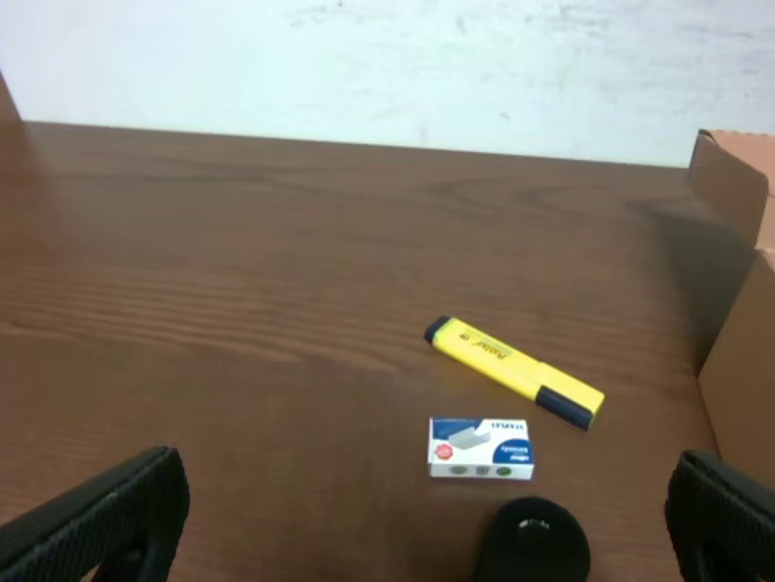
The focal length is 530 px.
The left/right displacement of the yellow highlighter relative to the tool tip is 7.0cm right.
